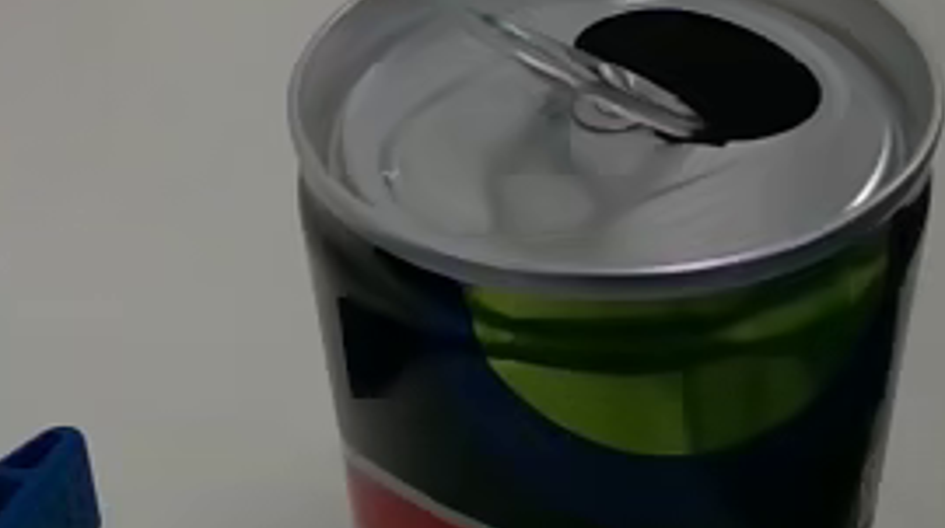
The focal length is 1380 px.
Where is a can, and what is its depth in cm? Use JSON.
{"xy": [610, 316], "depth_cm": 9.4}
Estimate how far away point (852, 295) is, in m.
0.102
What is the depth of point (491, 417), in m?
0.099
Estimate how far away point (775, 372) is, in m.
0.100
